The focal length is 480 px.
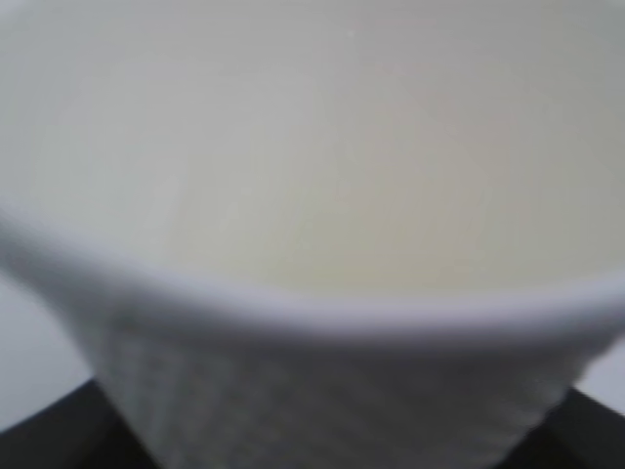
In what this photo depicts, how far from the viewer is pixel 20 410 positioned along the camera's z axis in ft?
0.667

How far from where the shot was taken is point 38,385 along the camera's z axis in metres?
0.215
